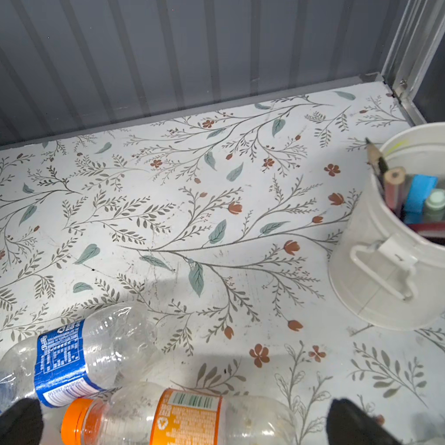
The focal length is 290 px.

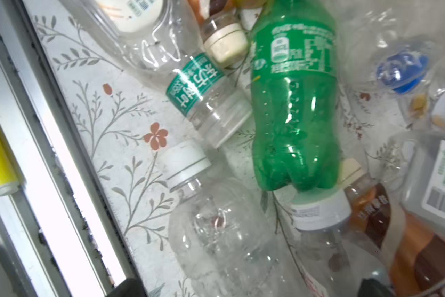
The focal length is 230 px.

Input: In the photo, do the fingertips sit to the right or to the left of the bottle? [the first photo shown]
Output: right
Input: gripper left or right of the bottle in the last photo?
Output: left
